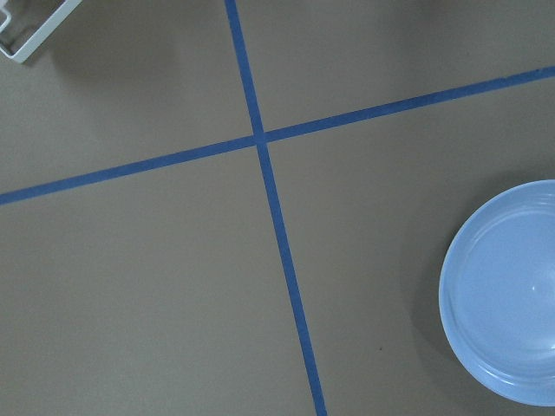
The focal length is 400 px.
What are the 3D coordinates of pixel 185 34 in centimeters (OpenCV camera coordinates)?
(-8.6, -16.4, 37.4)

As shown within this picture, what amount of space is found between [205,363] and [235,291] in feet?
0.245

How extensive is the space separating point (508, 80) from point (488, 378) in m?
0.275

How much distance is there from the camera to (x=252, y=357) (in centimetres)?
38.3

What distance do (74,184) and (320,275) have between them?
0.247 m

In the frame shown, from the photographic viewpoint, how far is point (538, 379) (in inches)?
14.64

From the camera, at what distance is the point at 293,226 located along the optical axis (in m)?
0.379

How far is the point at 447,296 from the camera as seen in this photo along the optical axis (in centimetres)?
36.8

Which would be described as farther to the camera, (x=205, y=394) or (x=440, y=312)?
(x=205, y=394)

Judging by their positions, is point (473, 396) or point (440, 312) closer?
point (440, 312)

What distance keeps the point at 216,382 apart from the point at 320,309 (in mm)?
121

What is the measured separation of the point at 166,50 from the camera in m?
0.375

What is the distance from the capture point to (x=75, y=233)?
0.381 m

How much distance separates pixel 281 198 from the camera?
1.241 ft

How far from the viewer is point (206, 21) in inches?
14.71

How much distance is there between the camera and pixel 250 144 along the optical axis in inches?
14.84

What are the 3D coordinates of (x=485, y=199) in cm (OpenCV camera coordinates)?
(19.5, -1.0, 37.9)

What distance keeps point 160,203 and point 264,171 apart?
10.2cm

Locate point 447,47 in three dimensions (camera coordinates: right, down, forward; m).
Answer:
(0.157, -0.151, 0.372)

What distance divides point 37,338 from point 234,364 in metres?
0.190
